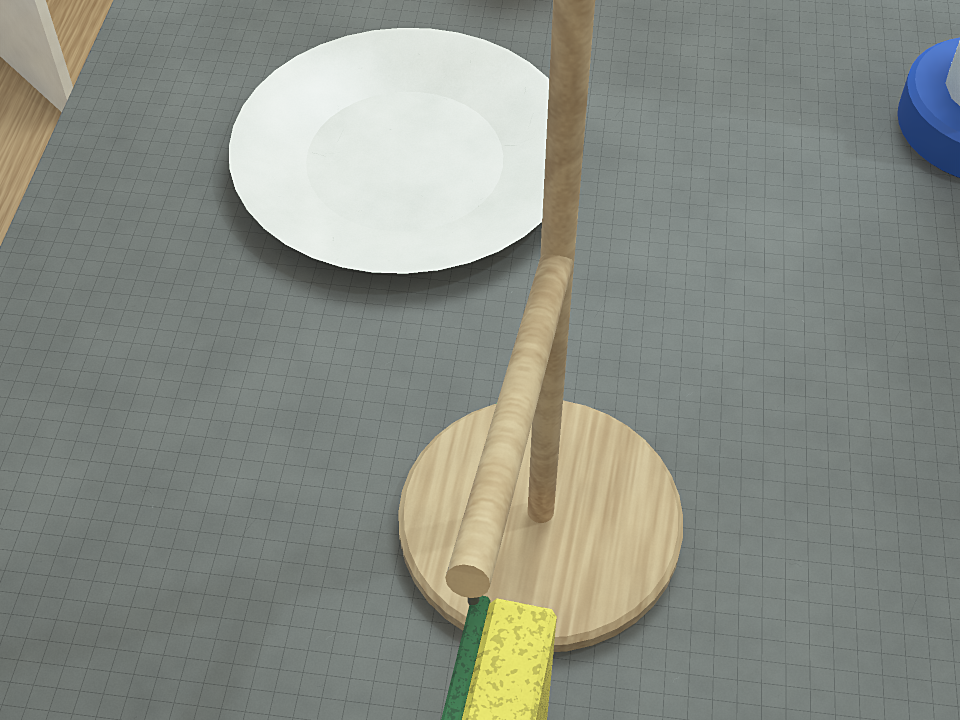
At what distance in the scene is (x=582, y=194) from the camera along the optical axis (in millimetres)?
877

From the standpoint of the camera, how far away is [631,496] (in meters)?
0.724

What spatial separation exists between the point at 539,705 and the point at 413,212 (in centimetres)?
49.1

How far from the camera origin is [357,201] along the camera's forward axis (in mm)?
868

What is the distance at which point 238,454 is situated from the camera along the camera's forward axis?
2.484 ft

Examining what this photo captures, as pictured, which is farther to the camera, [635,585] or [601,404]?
[601,404]

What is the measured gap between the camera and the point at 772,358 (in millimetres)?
797

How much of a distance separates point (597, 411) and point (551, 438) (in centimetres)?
11.2

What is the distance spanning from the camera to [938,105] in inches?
34.48

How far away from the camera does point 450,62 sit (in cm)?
93.5

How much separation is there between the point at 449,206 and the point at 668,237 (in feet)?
0.459

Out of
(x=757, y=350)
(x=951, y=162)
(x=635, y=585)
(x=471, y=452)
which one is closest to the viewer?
(x=635, y=585)

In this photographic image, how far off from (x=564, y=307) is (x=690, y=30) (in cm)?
46.9

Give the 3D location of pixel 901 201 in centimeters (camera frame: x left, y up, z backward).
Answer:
(-27.1, 10.2, -87.3)

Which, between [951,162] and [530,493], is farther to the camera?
[951,162]

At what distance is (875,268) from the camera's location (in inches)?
33.01

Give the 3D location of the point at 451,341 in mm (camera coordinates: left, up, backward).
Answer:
(17, 11, -805)
